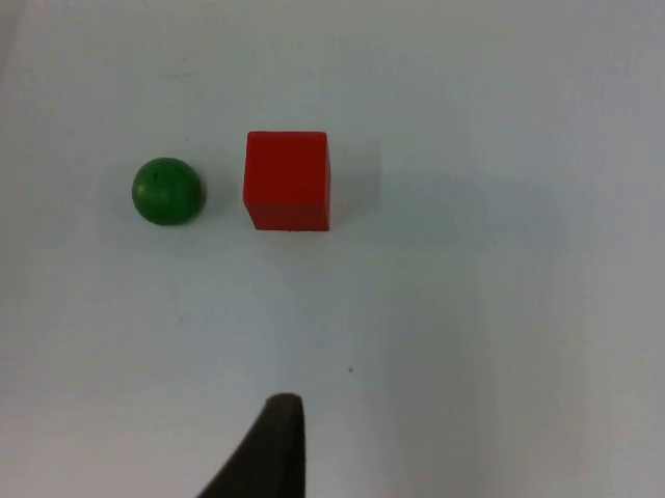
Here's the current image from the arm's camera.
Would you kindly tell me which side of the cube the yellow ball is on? The ball is green, not yellow; it's left of the cube.
What distance separates the green ball at (167, 191) from the camera? No need to be exact. About 388 mm.
Find the distance between pixel (35, 249) and the red cube at (288, 180). No need to be exact. About 181 mm.
What is the direct line distance between pixel (559, 370) and the green ball at (167, 191)? No need to be exact. About 258 mm.
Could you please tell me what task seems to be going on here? Possibly reaching for a small object.
Does pixel (297, 56) appear deeper in the image than pixel (559, 370)? Yes.
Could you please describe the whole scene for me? A red cube and a green ball sit near each other on a plain, pale surface, with the ball to the left of the cube. A dark shape, probably part of the gripper, reaches in from the bottom edge. The rest of the surface is mostly empty, with soft shadows and a few small marks.
